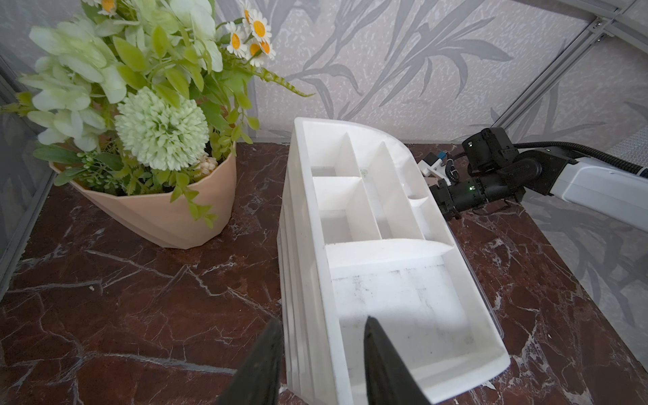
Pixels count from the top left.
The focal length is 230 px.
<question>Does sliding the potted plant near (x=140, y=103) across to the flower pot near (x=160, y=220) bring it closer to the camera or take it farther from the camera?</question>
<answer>Farther</answer>
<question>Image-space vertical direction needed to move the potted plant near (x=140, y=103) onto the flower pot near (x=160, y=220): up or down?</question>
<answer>Down</answer>
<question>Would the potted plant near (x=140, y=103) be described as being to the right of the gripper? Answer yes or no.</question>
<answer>No</answer>
